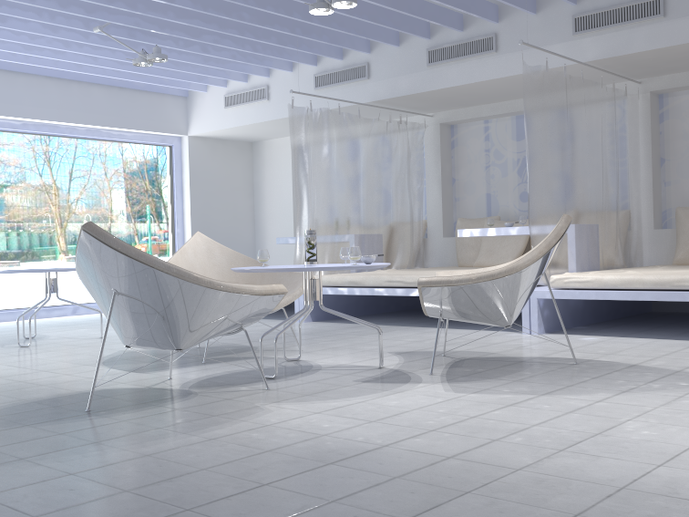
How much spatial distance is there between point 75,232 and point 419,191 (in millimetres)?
4743

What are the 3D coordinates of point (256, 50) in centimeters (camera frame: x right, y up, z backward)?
(-81, 193, -749)

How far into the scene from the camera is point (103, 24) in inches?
264

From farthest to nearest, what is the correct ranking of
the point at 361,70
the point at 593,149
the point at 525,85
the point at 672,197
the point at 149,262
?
the point at 361,70 > the point at 672,197 > the point at 593,149 > the point at 525,85 > the point at 149,262

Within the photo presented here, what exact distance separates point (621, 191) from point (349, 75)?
280 centimetres

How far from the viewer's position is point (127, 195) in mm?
10959

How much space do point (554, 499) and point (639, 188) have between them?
543 cm

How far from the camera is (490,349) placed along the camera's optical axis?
4721mm

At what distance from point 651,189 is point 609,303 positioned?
1.27 m

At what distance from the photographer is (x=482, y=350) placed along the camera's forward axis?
4694 mm

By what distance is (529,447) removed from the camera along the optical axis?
244 cm

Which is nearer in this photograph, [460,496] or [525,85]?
[460,496]

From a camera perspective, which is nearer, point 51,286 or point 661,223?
point 51,286

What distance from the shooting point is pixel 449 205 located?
844cm

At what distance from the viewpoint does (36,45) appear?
277 inches

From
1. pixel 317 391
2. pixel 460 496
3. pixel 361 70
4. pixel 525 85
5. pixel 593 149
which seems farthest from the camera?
pixel 361 70

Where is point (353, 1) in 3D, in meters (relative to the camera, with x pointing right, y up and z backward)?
(0.06, 1.69, -5.31)

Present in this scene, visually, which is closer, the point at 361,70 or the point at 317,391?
the point at 317,391

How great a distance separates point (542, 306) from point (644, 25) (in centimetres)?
224

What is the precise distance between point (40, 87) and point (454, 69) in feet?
13.7

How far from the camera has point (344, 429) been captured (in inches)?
109

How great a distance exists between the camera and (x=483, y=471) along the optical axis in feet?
7.19

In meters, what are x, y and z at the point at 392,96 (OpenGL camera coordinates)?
(0.44, 1.50, -7.46)
